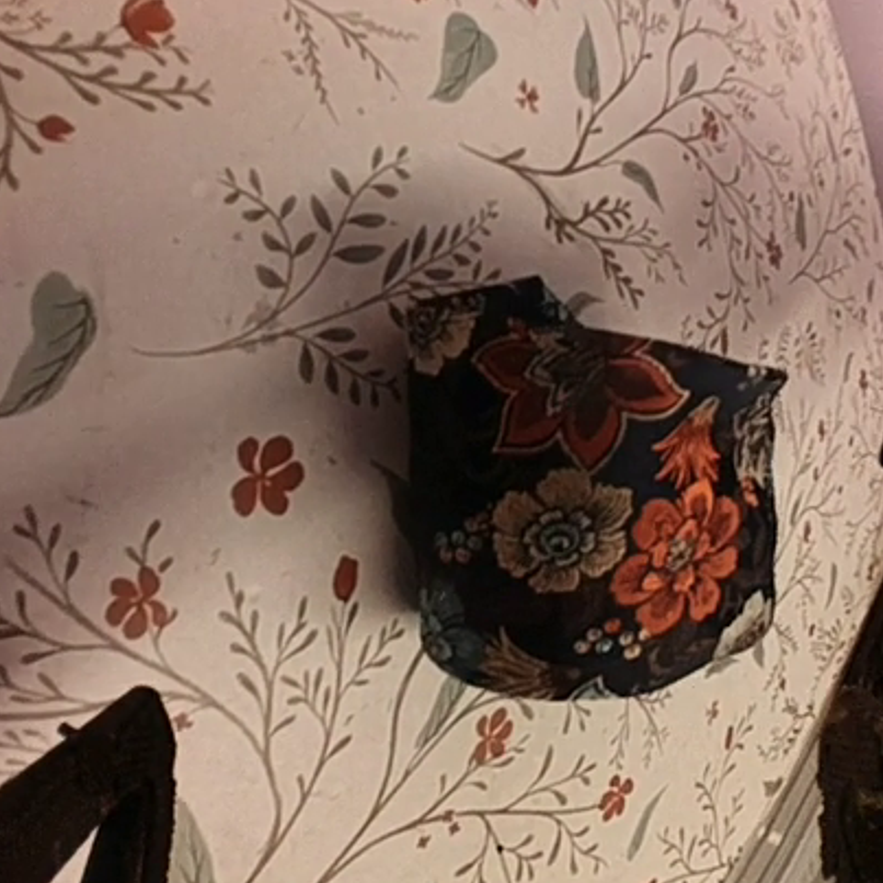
How far are you from the fabric near [592, 487]? Measure from the fingertips. (in cm) Reply in plain English.
Answer:
I estimate 4.9 centimeters.
